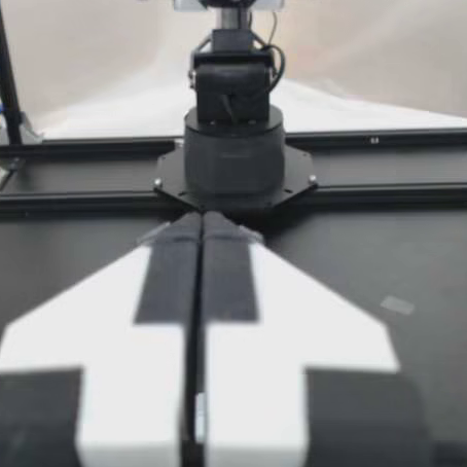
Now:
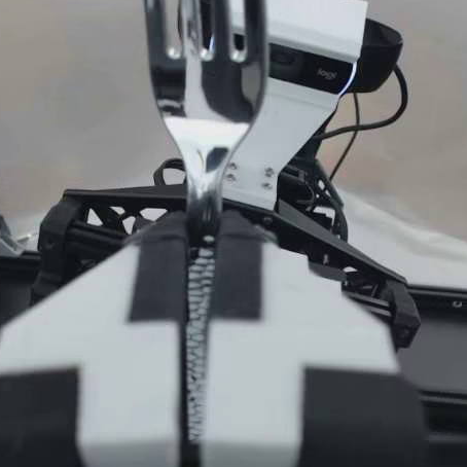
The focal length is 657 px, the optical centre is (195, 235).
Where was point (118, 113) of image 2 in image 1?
[105, 24]
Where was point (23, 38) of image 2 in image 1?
out of view
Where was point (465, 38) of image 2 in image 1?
out of view
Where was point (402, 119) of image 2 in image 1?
[325, 11]
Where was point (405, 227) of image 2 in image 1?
[338, 100]
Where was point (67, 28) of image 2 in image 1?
out of view
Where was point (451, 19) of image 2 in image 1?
out of view
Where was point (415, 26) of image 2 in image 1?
out of view
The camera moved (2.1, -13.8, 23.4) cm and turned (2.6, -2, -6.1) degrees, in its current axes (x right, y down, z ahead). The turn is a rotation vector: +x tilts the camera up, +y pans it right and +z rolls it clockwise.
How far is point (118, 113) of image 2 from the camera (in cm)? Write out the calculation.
In image 1: (105, 24)
Lens distortion: small
Corrected for the turn = (105, 24) rotated by (-2.6, 2, 6.1) degrees = (150, 50)
Disparity in y = 50 - 113 = -63 px
Pixels from centre = 50 - 235 = -185 px
Depth = (focal length * move down - pixels from centre * move ahead) / disparity = (657 * (-13.8) - (-185) * 23.4) / (-63) = (-9066.6 - (-4329)) / (-63) = -4737.6 / (-63) = 75.2 cm
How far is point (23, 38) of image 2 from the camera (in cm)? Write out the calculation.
In image 1: out of view, so can't triangulate
Depth by eye ~ 68.4 cm
